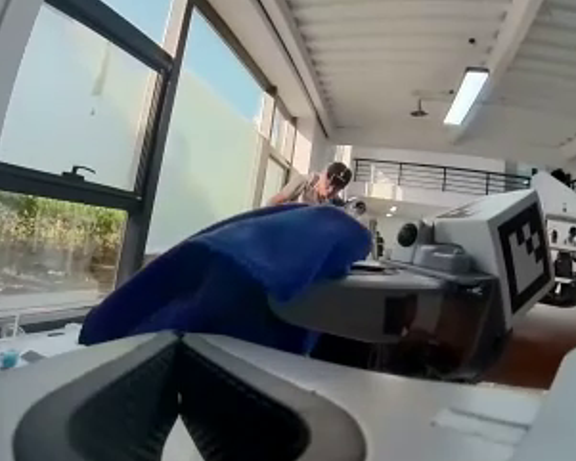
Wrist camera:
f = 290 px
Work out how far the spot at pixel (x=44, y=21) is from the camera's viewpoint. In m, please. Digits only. 0.683
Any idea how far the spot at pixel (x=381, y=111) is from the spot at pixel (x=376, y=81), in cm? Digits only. 80.0
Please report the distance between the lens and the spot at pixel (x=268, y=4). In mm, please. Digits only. 1866
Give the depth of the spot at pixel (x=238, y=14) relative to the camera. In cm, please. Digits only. 185.1
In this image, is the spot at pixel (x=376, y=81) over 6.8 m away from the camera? No.
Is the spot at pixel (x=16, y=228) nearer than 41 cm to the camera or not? No.
